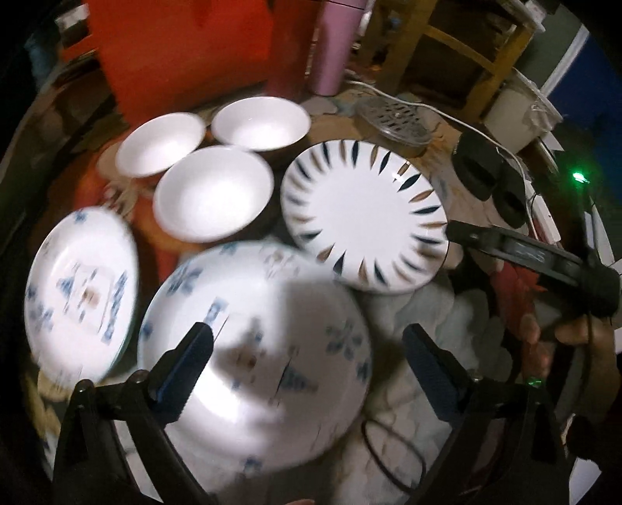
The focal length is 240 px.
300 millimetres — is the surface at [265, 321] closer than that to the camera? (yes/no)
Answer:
yes
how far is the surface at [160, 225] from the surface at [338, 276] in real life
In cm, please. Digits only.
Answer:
19.4
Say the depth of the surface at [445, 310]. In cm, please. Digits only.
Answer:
24.4
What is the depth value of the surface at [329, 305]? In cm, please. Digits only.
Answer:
20.4
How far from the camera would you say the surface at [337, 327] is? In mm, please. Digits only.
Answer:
202
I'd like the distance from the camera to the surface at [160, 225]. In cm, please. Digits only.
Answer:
22.2
